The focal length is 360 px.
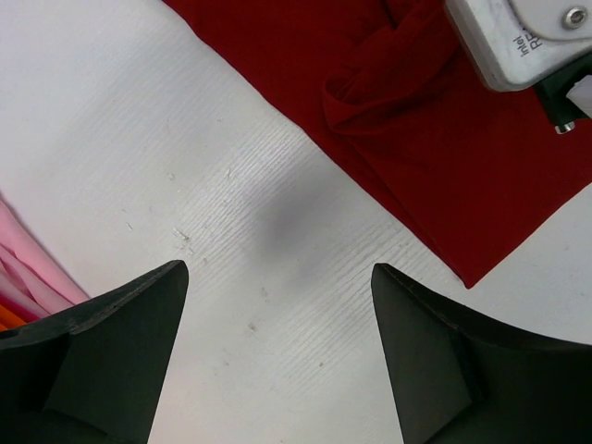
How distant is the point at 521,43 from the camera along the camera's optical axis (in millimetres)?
99

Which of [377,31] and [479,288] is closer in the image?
[377,31]

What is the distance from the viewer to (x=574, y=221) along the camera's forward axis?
268 millimetres

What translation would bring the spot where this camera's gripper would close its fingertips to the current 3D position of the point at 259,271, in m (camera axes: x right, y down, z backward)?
(-0.020, 0.016, -0.128)

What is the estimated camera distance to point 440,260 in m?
0.274

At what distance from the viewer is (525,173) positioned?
0.247 metres

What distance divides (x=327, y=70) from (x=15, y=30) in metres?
0.226

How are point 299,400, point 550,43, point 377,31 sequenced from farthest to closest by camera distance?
point 299,400 → point 377,31 → point 550,43

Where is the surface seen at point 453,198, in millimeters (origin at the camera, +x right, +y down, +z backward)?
(113, -21, -252)

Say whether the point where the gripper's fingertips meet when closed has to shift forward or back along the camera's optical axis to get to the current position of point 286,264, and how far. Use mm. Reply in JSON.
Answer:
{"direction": "forward", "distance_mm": 127}

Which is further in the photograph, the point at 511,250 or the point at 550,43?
the point at 511,250

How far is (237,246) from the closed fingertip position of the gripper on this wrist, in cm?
13.1

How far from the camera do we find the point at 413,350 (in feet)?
0.338

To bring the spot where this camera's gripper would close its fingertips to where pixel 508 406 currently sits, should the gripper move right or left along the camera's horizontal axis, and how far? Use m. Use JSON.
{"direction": "right", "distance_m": 0.044}

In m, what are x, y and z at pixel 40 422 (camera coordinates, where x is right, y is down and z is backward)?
(-0.047, 0.036, -0.066)

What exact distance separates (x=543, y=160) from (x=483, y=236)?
64 millimetres

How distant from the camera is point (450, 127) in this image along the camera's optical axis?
24.1 centimetres

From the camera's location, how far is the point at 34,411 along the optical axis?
0.064 meters

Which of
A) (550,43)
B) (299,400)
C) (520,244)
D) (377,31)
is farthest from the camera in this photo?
(299,400)

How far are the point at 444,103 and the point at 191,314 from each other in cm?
23.9

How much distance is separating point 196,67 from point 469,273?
25.1 cm

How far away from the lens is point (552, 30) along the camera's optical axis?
97 mm

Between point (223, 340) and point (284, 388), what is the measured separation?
63 mm

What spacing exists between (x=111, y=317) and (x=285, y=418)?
9.79 inches

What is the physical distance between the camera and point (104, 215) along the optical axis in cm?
27.4

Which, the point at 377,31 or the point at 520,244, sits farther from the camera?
the point at 520,244

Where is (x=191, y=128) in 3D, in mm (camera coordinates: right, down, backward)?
(-74, -73, -264)
